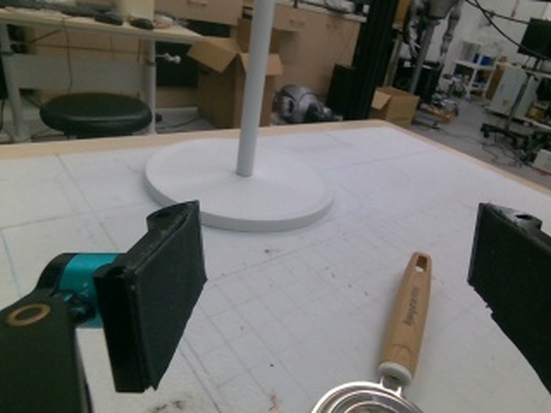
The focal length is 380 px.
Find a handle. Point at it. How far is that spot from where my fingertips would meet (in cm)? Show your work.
Where the fingertips would meet: pixel (333, 231), depth ~ 11.4 cm
Handle: pixel (407, 322), depth ~ 24.8 cm
Forward = object depth - fingertip depth = 24.8 - 11.4 = 13.4 cm
Right of the fingertips ~ 6.1 cm
Down from the fingertips ~ 7.0 cm
Distance = sqrt(forward**2 + right**2 + down**2) = sqrt(13.4**2 + 6.1**2 + 7.0**2) = 16.3 cm
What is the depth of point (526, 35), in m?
3.361
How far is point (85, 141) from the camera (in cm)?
45.1
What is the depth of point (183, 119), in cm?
258.2
